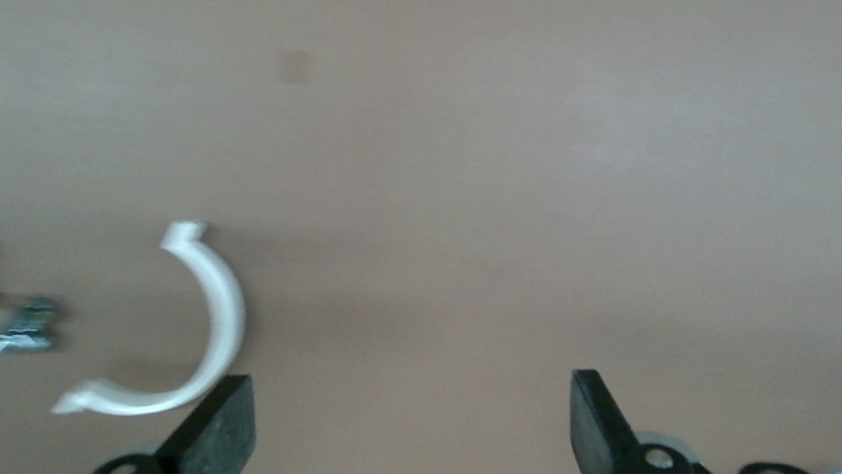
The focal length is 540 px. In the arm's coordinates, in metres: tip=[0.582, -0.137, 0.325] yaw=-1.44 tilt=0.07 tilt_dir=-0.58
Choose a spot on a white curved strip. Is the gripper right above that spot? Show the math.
White curved strip: pixel (103, 396)
Going straight down, the gripper lands at: (423, 236)
Gap right in the picture: about -0.288 m
Gap up in the picture: about -0.135 m
Picture right, in the arm's axes = (cos(yaw), sin(yaw)) = (cos(-1.44), sin(-1.44)) = (0.130, -0.991)
Picture up, in the arm's axes = (-sin(yaw), cos(yaw)) = (0.991, 0.130)
Move = gap right * picture right + gap up * picture up = -0.288 * (0.130, -0.991) + (-0.135) * (0.991, 0.130) = (-0.171, 0.268) m
Goal = tip + move = (0.582, -0.137) + (-0.171, 0.268) = (0.411, 0.131) m
Distance to move = sqrt((-0.171)^2 + 0.268^2) = 0.318 m
Lined up (within 0.02 m)? 0.318 >= 0.02, so no
